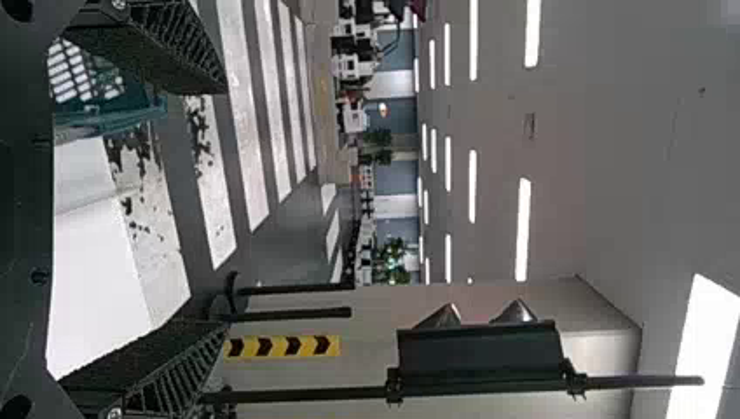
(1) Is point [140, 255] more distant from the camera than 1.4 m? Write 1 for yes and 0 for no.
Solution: 1
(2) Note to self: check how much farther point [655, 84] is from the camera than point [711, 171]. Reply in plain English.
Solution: Depth-wise, point [655, 84] exceeds point [711, 171] by 0.33 m.
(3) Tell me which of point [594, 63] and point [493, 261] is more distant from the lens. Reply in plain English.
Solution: Of point [594, 63] and point [493, 261], the camera is farther from point [493, 261].
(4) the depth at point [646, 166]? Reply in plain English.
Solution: The range from the camera to point [646, 166] is 2.24 m.
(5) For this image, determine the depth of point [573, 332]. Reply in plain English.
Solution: The distance between the lens and point [573, 332] is 2.37 m.
